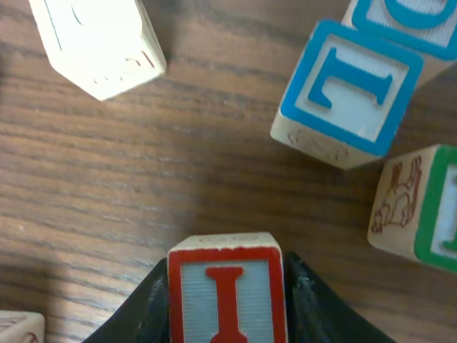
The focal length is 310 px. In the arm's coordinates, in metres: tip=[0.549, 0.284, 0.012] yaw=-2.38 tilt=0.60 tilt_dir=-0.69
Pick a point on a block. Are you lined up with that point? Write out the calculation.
Block: pixel (227, 290)
Where the gripper would land, going straight down: (220, 283)
Gap right in the image ≈ 0.003 m
Gap up in the image ≈ 0.002 m
Image right, in the arm's axes = (cos(yaw), sin(yaw)) = (cos(-2.38), sin(-2.38)) = (-0.724, -0.690)
Image up, in the arm's axes = (-sin(yaw), cos(yaw)) = (0.690, -0.724)
Move = gap right × image right + gap up × image up = 0.003 × (-0.724, -0.690) + 0.002 × (0.690, -0.724) = (-0.001, -0.004) m
New position = tip + move = (0.549, 0.284) + (-0.001, -0.004) = (0.548, 0.280) m
Distance to move = √((-0.001)² + (-0.004)²) = 0.004 m
Lined up (within 0.02 m)? 0.004 < 0.02, so yes
